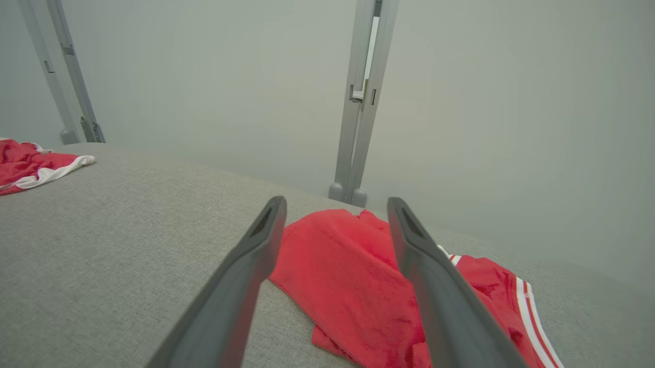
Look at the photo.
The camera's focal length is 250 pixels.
I need to know which is nearer the camera, the surface at <481, 187> or the surface at <237, 340>. Reply in plain English.
The surface at <237, 340>, by the look of it.
What's the depth to the surface at <103, 247>? I need it in mm. Reply in plain English.
Around 260 mm.
Please report how much more distance separates the camera from the surface at <249, 159> than from the surface at <409, 154>. I need it in mm. Reply in plain English.
162 mm behind.
How far into the scene is the surface at <348, 62>, counting from the camera? I need it in mm. Reply in plain English.
Maybe 557 mm.
